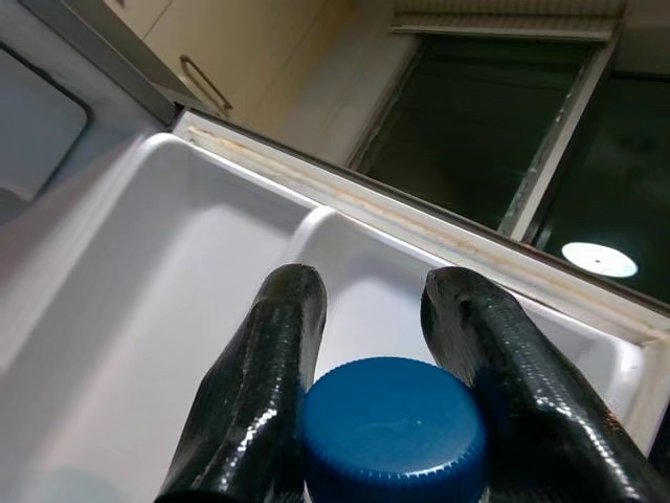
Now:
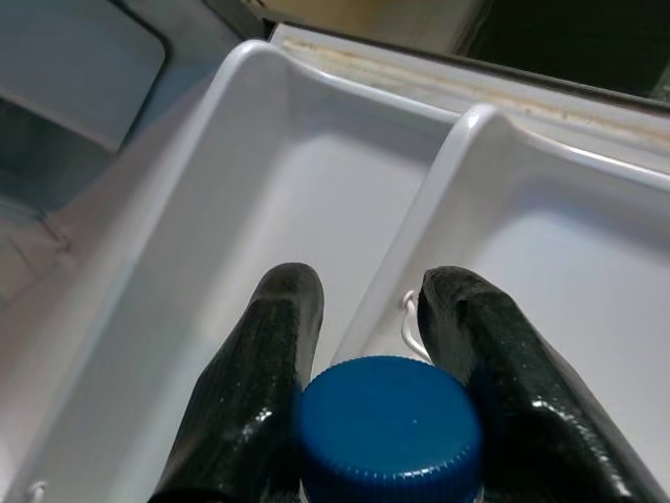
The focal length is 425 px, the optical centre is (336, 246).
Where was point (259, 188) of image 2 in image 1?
[157, 246]
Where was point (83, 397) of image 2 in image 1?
out of view
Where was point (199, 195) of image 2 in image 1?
[103, 251]
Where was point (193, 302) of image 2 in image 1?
[90, 340]
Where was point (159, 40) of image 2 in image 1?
[82, 108]
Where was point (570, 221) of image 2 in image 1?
[379, 287]
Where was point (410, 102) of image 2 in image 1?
[282, 189]
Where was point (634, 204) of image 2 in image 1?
[418, 278]
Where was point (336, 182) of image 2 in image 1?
[221, 246]
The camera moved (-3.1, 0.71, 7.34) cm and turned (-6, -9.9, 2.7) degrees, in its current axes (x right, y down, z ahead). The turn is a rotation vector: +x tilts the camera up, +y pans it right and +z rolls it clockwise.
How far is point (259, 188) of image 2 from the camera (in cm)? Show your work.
Same point in image 1: (157, 246)
Lens distortion: small
Without the rotation = (157, 246) rotated by (6, 9.9, -2.7) degrees = (237, 209)
Shift in x = 237 − 259 = -22 px
Pixels from centre = 237 − 336 = -99 px
Depth = (focal length × move right − pixels from centre × move ahead) ÷ shift = (425 × (-3.1) − (-99) × 7.34) ÷ (-22) = (-1317.5 − (-726.66)) ÷ (-22) = -590.84 ÷ (-22) = 26.9 cm
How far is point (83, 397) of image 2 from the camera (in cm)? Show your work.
Same point in image 1: out of view, so can't triangulate
Depth by eye ≈ 23.2 cm
